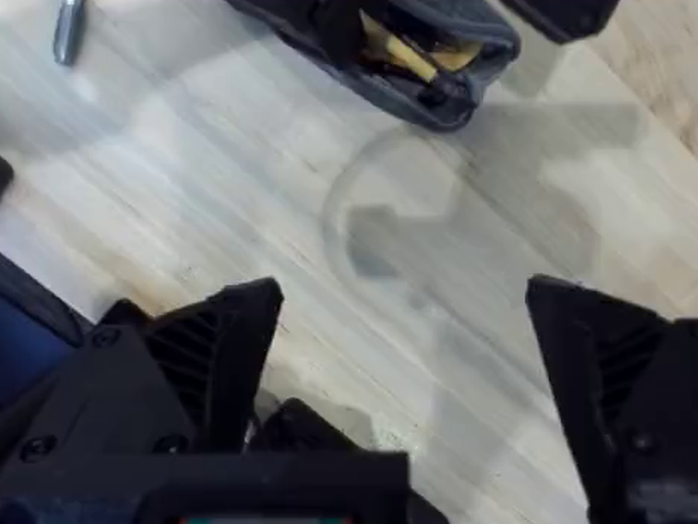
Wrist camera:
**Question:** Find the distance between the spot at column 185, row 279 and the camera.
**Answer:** 48.7 centimetres

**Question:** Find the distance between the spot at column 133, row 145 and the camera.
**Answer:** 45.9 centimetres

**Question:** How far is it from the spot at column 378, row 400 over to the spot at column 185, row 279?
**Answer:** 20.0 centimetres

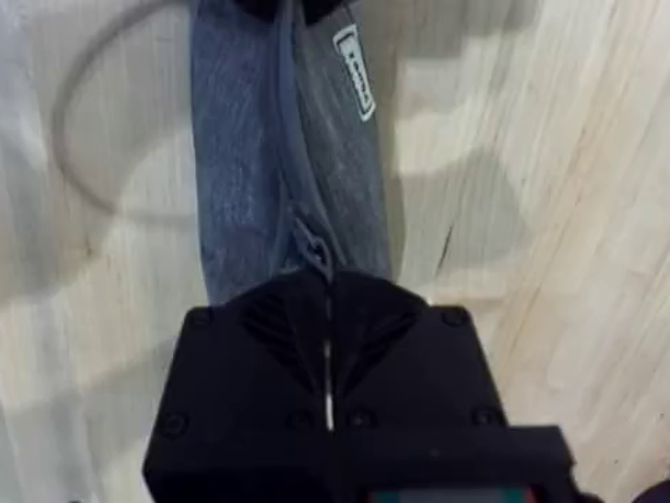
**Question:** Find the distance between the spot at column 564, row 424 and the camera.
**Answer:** 38.5 centimetres

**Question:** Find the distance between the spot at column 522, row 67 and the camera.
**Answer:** 26.1 centimetres

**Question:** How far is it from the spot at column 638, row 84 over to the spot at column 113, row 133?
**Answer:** 27.7 centimetres

